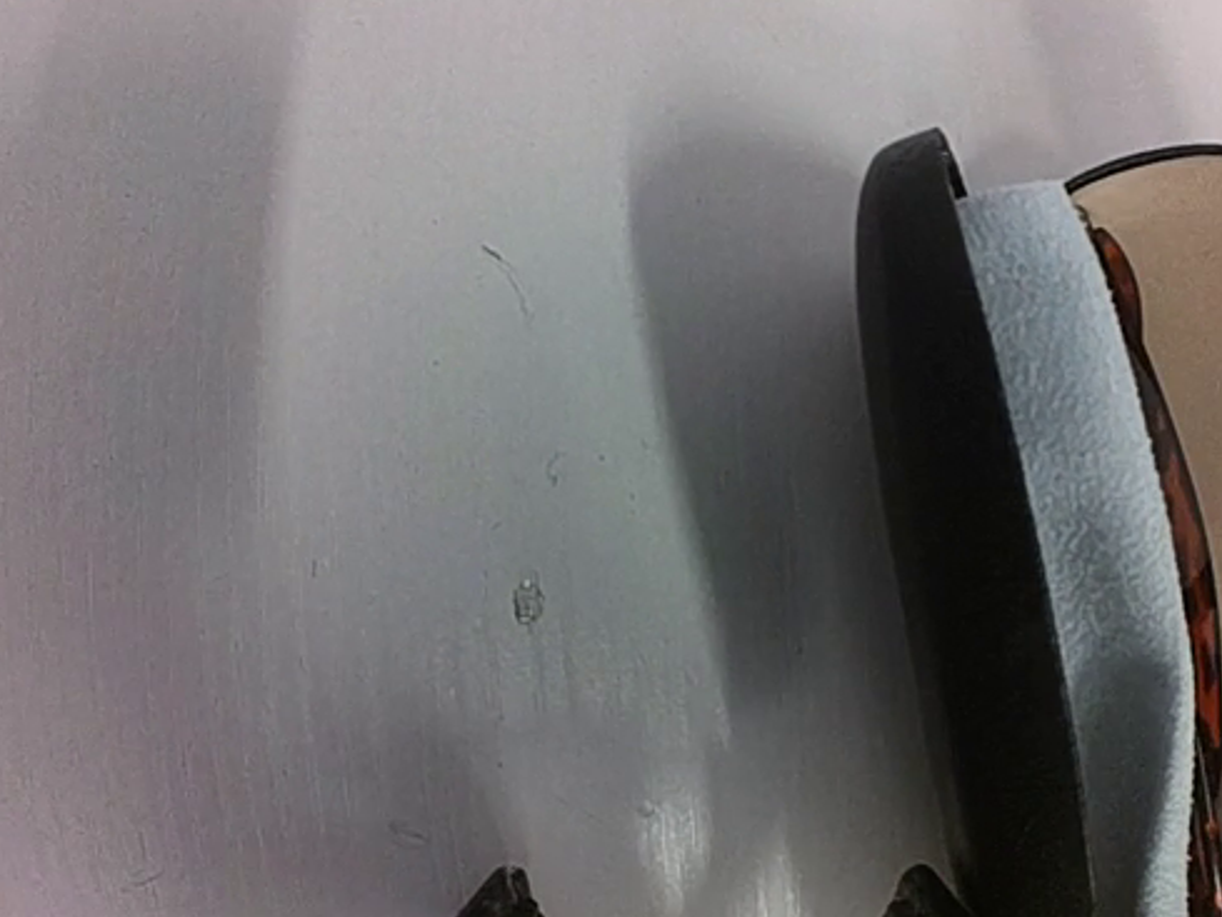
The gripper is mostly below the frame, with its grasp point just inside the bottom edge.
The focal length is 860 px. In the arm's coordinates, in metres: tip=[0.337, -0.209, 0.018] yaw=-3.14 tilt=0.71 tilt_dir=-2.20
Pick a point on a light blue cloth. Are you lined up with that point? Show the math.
Light blue cloth: pixel (1098, 500)
Spot straight below the gripper: (670, 880)
Gap right in the image ≈ 0.019 m
Gap up in the image ≈ 0.047 m
Image right, in the arm's axes = (cos(yaw), sin(yaw)) = (cos(-3.14), sin(-3.14)) = (-1.000, -0.002)
Image up, in the arm's axes = (-sin(yaw), cos(yaw)) = (0.002, -1.000)
Move = gap right · image right + gap up · image up = 0.019 · (-1.000, -0.002) + 0.047 · (0.002, -1.000) = (-0.019, -0.047) m
Goal = tip + move = (0.337, -0.209) + (-0.019, -0.047) = (0.318, -0.256) m
Length of the move = √((-0.019)² + (-0.047)²) = 0.051 m
Lined up (within 0.02 m)? 0.051 ≥ 0.02, so no
